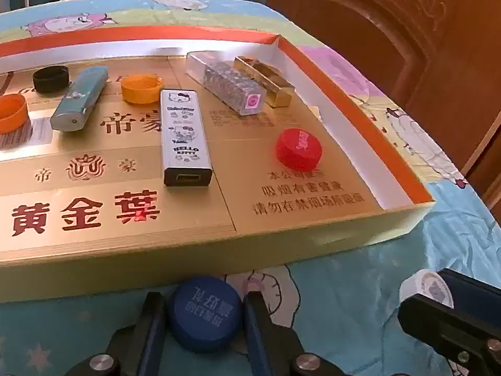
Q: Scanning the photo from top to bottom, which of the gold bar or the blue cap located at <205, 320> would you reach first?
[A] the blue cap
[B] the gold bar
A: B
Q: To keep a tool well away from the black cap located at <51, 80>, on which side of the red cap located at <299, 150> should it wait, left or right in the image?
[A] right
[B] left
A: A
Q: Sweeping the black cap located at <51, 80> closer to the gold bar: fingers go on which side of the black cap located at <51, 80>, right or left, in the camera view?
[A] left
[B] right
A: A
